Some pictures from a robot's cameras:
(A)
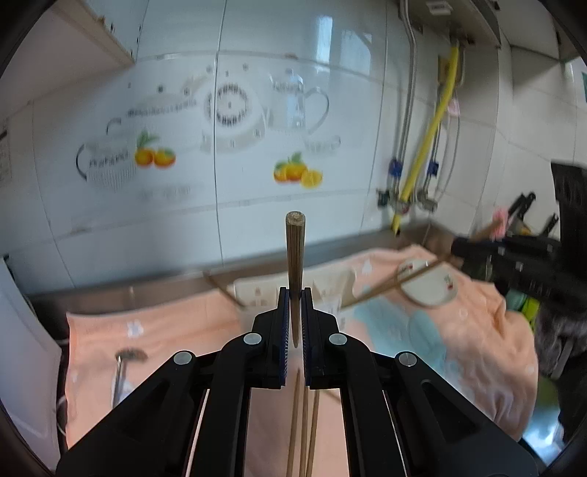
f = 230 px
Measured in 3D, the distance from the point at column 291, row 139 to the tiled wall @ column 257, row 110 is 7.7 cm.
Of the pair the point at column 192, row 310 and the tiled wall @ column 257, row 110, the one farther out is the point at column 192, row 310.
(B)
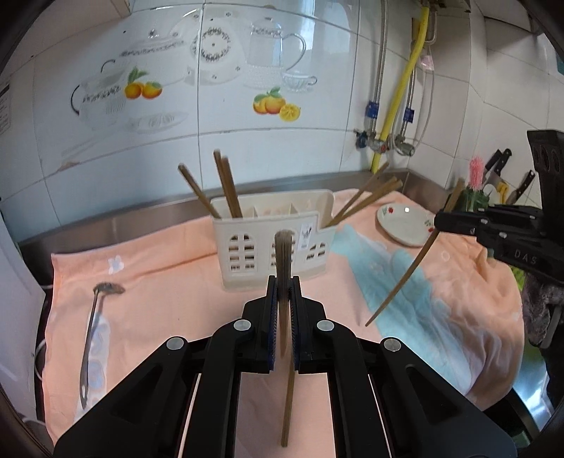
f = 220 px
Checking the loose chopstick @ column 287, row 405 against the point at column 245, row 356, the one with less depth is the point at column 245, row 356.
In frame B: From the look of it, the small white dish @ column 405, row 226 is 53.7 cm from the camera.
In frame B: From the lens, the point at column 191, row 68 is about 25.4 cm away.
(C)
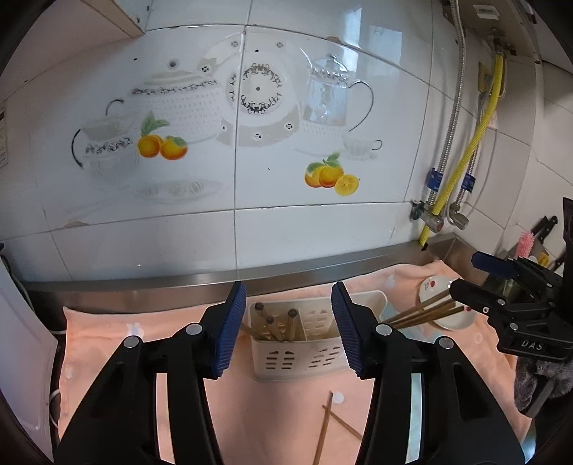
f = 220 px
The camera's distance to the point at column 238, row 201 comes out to 29.6 cm.
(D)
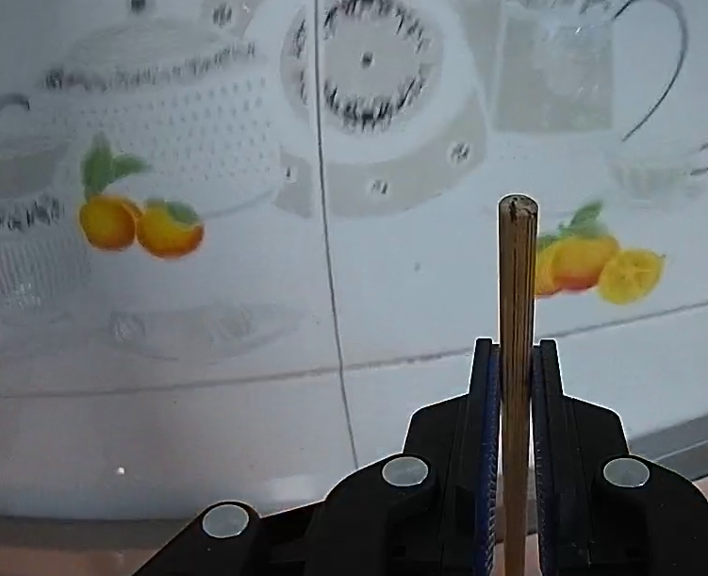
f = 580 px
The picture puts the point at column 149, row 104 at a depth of 24.6 cm.
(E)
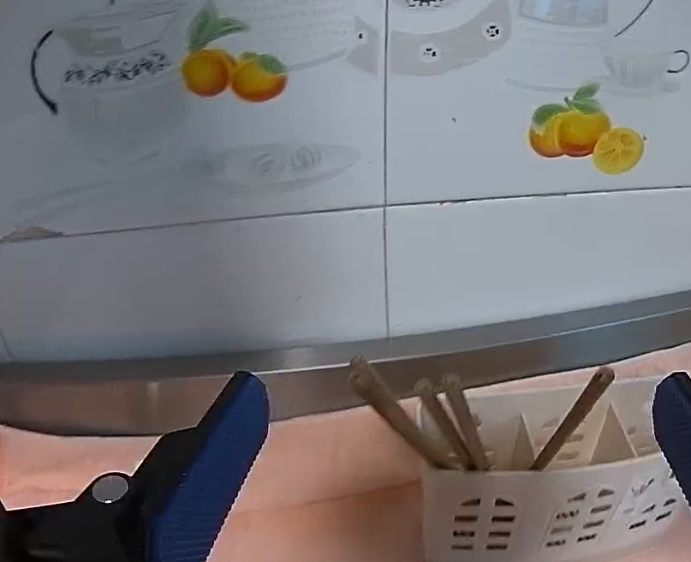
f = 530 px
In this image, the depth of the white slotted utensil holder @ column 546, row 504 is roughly 26.9 cm.
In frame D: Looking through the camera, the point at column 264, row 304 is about 29.8 cm away.
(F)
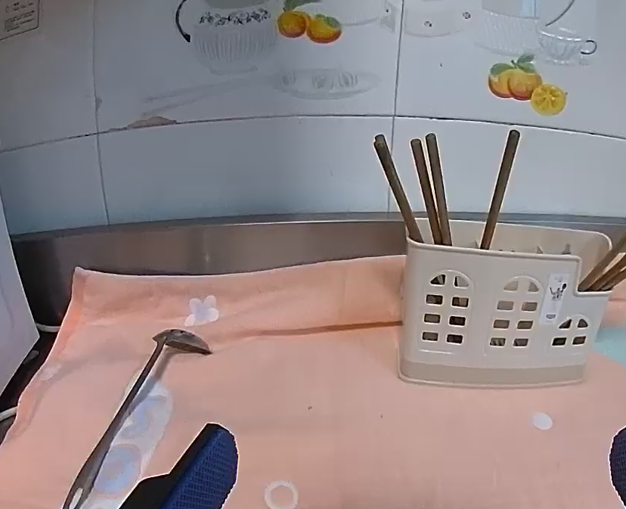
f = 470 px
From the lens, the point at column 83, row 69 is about 44.3 cm away.
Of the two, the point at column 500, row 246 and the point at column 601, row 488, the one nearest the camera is the point at column 601, row 488.
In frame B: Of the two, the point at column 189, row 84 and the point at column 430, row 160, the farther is the point at column 430, row 160.
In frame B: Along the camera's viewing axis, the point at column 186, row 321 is 28.5 cm out.
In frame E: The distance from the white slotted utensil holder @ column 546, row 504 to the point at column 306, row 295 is 21.5 cm.
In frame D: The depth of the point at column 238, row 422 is 33.2 cm.
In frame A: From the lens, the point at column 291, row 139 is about 35.4 cm away.
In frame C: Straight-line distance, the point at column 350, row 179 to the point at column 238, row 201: 17.6 cm.
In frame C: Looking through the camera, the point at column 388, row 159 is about 33.9 cm away.
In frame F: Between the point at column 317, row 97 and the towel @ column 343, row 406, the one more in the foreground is the towel @ column 343, row 406.
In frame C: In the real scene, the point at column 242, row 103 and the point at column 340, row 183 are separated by 18.9 cm, point to point.
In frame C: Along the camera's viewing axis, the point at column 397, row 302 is 46.2 cm out.
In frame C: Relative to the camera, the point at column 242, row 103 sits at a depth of 22.6 cm.
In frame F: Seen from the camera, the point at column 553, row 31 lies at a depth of 42.5 cm.
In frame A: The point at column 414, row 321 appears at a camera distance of 44.0 cm.
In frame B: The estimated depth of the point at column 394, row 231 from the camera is 51.0 cm.
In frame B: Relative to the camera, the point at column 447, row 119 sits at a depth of 45.4 cm.
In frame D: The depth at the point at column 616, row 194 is 29.2 cm.
